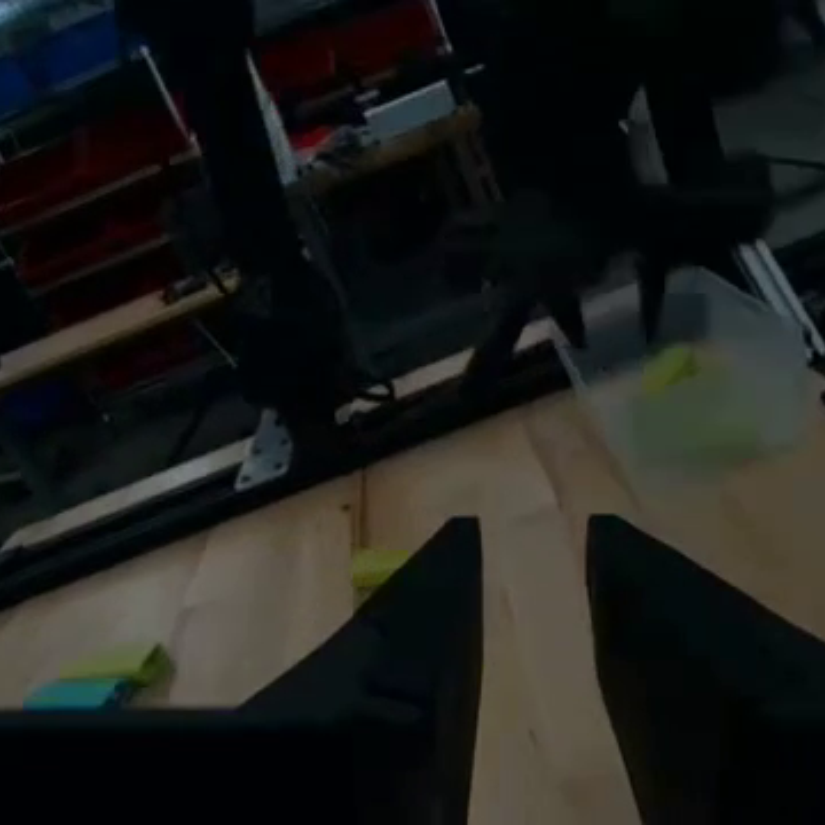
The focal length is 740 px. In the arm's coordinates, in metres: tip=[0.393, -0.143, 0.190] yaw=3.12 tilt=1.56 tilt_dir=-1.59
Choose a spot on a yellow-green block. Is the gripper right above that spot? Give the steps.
Yellow-green block: pixel (138, 663)
Spot straight below the gripper: below the image
Offset right in the image ≈ -0.283 m
Offset up in the image ≈ 0.282 m
Image right, in the arm's axes = (cos(yaw), sin(yaw)) = (cos(3.12), sin(3.12)) = (-1.000, 0.022)
Image up, in the arm's axes = (-sin(yaw), cos(yaw)) = (-0.022, -1.000)
Move = offset right × image right + offset up × image up = -0.283 × (-1.000, 0.022) + 0.282 × (-0.022, -1.000) = (0.277, -0.288) m
Goal = tip + move = (0.393, -0.143) + (0.277, -0.288) = (0.670, -0.431) m
Distance to move = √(0.277² + (-0.288)²) = 0.400 m
Lined up (within 0.02 m)? 0.400 ≥ 0.02, so no
